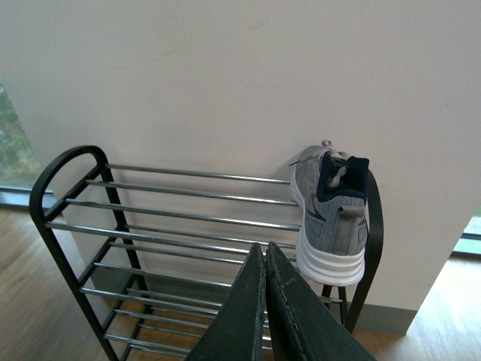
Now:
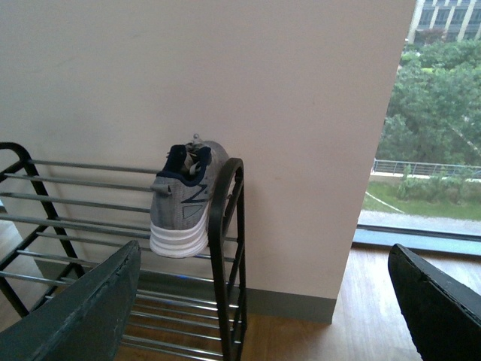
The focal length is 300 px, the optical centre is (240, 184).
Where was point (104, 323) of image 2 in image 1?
on the gripper
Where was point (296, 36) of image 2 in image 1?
[300, 32]
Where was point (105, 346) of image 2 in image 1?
on the gripper
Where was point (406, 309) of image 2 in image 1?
on the gripper
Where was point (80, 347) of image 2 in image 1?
on the gripper
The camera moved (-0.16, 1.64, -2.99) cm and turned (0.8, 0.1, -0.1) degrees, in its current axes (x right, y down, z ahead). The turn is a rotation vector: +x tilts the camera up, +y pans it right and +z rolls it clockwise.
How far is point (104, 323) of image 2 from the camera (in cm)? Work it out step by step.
Same point in image 1: it moves with the camera, so can't triangulate
Estimated depth ≈ 7.8 cm
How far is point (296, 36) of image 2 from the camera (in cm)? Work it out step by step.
Same point in image 1: (300, 32)
Lens distortion: small
Corrected for the turn = (300, 32) rotated by (-0.8, -0.1, 0.1) degrees = (299, 37)
Parallax in x = 299 - 296 = 3 px, too small to triangulate
Estimated depth ≈ 45.3 cm
